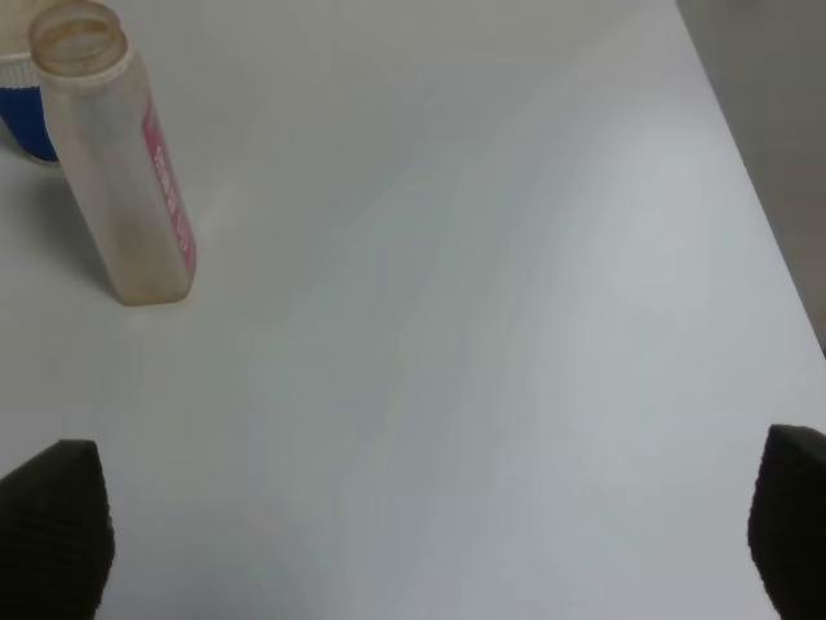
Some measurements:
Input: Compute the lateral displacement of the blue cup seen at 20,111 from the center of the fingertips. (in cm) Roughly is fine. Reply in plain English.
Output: Taken left-right from the claw, the blue cup seen at 20,111 is located 22 cm left.
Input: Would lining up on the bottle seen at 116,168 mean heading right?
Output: no
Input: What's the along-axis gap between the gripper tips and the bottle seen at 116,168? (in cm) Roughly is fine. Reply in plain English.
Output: The fingertips would draw level with the bottle seen at 116,168 after a forward move of 25 cm.
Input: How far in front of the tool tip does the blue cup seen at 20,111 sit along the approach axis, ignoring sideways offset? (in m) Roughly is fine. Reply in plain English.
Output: The forward offset of the blue cup seen at 20,111 from the gripper's fingertips along the approach axis is 0.36 m.
